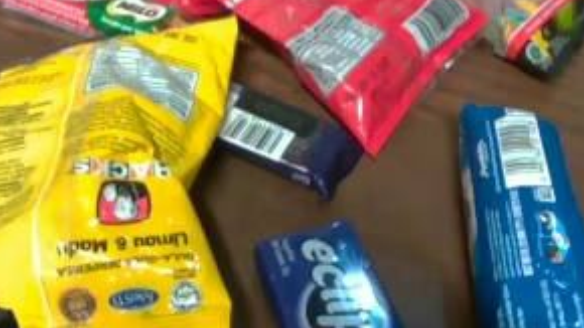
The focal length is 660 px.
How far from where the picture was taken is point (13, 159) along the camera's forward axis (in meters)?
0.235

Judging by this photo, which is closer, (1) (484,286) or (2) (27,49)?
(1) (484,286)

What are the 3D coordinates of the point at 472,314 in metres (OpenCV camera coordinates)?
(0.070, 0.058, 0.255)

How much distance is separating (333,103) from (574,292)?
5.13 inches

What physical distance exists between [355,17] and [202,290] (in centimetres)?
15.9

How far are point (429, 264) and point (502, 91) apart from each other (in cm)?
12.0

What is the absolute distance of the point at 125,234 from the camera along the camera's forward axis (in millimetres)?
214

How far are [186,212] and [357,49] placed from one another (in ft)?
0.398

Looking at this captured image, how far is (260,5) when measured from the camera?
310 mm

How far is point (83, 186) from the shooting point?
21.7 centimetres

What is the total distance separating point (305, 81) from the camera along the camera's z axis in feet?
0.989

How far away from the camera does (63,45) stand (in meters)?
0.326

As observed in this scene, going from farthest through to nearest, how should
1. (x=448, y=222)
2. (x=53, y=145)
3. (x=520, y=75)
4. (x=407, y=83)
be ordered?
1. (x=520, y=75)
2. (x=407, y=83)
3. (x=448, y=222)
4. (x=53, y=145)

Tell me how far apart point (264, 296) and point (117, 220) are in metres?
0.067

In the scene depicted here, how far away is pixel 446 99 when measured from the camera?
0.331m

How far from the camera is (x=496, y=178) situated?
0.250 metres

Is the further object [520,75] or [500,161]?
[520,75]

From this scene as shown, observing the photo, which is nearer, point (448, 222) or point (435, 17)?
point (448, 222)

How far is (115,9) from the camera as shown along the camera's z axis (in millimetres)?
317

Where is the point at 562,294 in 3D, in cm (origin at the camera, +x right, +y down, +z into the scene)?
(9.0, 4.3, 21.8)

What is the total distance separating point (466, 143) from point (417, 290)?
0.065 m

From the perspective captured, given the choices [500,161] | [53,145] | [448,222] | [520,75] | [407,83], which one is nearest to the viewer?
[53,145]

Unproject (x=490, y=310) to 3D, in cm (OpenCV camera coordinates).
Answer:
(6.8, 5.0, 22.4)
